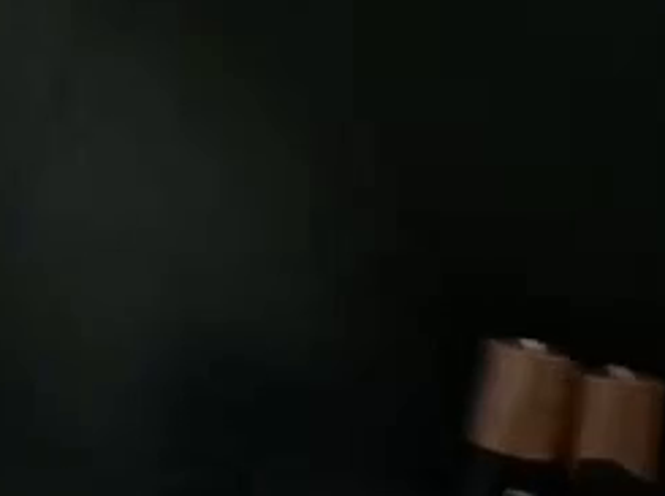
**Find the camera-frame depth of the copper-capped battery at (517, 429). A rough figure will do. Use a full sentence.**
The depth of the copper-capped battery at (517, 429) is 13cm.

